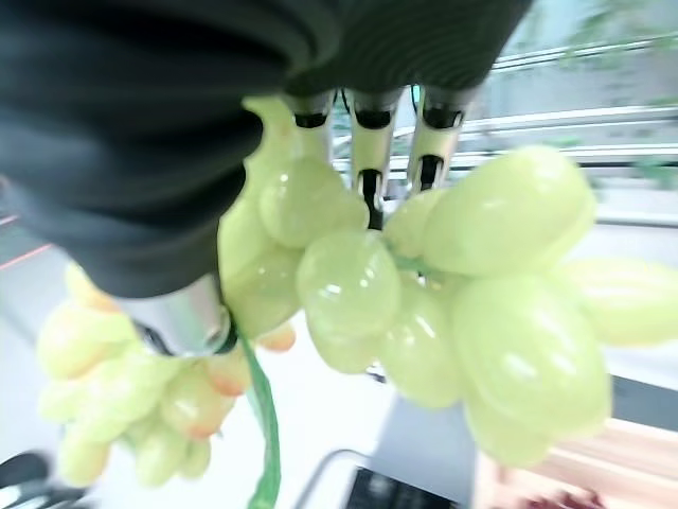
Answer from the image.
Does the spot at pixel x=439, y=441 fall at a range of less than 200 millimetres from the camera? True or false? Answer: false
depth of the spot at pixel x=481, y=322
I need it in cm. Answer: 8.8 centimetres
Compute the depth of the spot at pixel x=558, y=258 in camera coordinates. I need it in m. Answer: 0.089 metres
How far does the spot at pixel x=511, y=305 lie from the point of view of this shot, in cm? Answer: 8.5 centimetres
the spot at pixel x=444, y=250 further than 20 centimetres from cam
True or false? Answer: false
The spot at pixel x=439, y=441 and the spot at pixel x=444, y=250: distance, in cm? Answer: 51.6 centimetres
